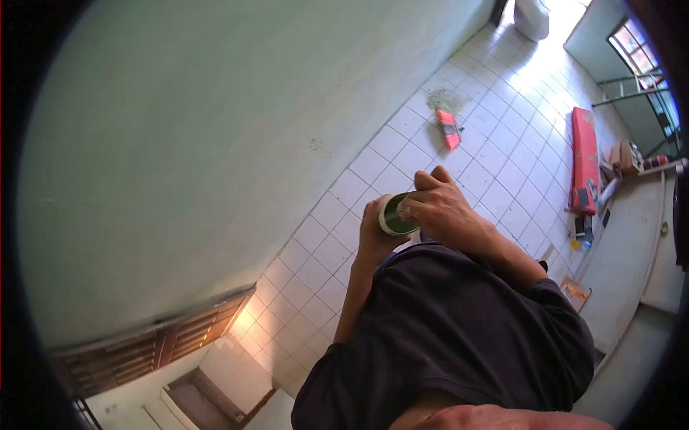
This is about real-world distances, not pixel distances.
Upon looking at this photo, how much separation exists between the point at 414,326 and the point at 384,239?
21.9 cm

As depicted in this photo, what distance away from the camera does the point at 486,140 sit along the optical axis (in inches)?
52.50

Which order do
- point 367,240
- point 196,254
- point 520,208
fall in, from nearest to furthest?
point 367,240 < point 196,254 < point 520,208

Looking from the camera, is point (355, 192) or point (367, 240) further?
point (355, 192)

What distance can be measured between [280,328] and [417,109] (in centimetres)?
205.5

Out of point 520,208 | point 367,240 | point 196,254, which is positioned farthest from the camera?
point 520,208

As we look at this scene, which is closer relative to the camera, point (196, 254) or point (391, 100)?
point (196, 254)

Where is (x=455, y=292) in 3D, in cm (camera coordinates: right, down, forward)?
(14.3, 10.9, 27.5)

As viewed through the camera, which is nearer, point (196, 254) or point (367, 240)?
point (367, 240)

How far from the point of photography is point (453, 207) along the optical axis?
0.287m

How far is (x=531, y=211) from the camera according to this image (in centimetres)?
123.1

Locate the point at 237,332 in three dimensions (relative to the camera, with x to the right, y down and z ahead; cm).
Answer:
(-112.6, 113.6, 171.2)

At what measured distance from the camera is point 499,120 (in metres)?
1.322

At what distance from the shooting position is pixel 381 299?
36.1cm

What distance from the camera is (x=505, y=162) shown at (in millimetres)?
1292

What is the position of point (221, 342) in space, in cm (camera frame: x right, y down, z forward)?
(-141.5, 136.1, 177.2)

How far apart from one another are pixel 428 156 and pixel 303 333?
1637 mm

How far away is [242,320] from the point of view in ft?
5.531

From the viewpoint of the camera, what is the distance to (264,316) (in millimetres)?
1637

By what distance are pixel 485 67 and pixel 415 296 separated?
2.077m

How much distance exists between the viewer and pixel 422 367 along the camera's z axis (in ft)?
0.599

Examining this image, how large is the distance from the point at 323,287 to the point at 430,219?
4.547 feet

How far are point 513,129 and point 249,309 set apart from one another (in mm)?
2657
